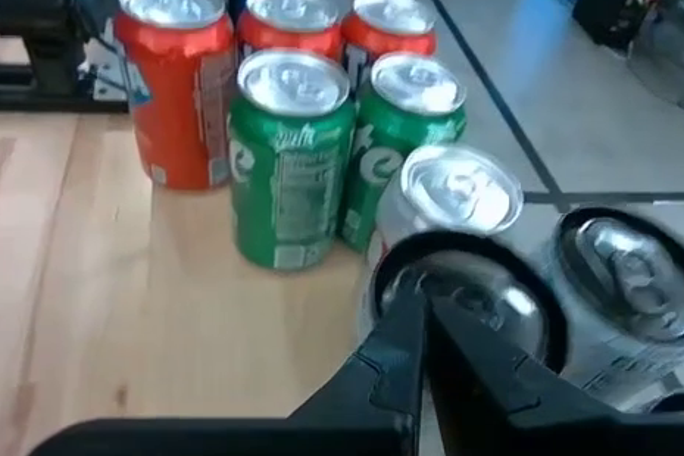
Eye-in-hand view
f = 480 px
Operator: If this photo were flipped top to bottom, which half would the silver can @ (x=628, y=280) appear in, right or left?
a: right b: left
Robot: a: right
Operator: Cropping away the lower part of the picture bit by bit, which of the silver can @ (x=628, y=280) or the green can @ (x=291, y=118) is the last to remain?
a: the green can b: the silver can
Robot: a: the green can
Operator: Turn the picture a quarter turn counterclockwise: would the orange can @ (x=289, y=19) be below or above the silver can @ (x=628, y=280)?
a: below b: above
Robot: a: below
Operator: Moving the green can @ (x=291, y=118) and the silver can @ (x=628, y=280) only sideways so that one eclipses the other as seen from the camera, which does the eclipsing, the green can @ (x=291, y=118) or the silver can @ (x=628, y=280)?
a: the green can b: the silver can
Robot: b: the silver can
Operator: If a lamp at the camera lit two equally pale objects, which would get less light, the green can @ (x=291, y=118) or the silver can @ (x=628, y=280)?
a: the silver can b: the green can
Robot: b: the green can
